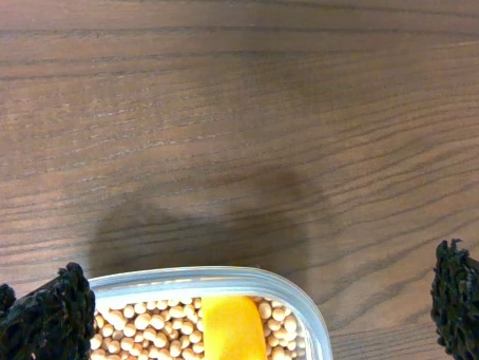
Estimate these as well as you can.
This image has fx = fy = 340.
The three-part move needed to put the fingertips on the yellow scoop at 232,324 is 1.0 centimetres to the left, 6.8 centimetres down and 4.8 centimetres forward.
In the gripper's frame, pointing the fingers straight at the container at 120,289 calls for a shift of 6.1 centimetres to the left and 4.6 centimetres down.
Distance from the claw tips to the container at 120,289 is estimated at 9.0 centimetres.
